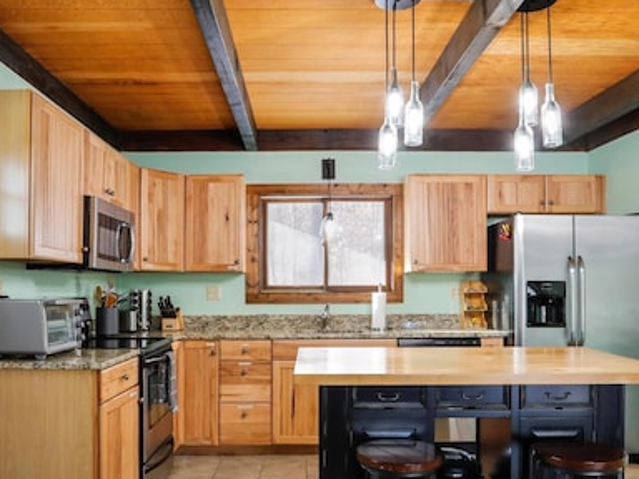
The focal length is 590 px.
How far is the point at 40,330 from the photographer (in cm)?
262

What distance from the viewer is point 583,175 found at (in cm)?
481

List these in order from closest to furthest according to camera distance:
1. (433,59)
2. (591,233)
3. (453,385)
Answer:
1. (453,385)
2. (433,59)
3. (591,233)

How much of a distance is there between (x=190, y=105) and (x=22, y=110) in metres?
1.60

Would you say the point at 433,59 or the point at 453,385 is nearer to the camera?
the point at 453,385

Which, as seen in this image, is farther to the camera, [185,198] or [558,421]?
[185,198]

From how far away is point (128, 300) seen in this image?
4.70 metres

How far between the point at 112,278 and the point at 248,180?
4.50 ft

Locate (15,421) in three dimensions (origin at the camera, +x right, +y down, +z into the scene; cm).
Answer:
(-136, 82, 252)

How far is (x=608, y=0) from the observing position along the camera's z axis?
2.83 metres

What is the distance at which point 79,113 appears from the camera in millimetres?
4053

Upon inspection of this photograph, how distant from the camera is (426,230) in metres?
4.66

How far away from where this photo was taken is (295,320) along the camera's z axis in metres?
4.83

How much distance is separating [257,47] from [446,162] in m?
2.24

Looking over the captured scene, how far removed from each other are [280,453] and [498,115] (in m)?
3.03

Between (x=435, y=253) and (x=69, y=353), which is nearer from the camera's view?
(x=69, y=353)

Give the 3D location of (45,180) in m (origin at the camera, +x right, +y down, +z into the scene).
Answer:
(-1.32, -0.28, 2.83)

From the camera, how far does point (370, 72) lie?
143 inches

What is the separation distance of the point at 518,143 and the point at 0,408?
8.35ft

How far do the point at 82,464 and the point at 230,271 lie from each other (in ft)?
7.72

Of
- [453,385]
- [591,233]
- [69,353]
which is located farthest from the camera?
[591,233]

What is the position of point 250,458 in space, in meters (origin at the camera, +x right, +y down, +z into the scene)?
(-0.51, 1.61, 4.14)

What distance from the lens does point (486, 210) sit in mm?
4727
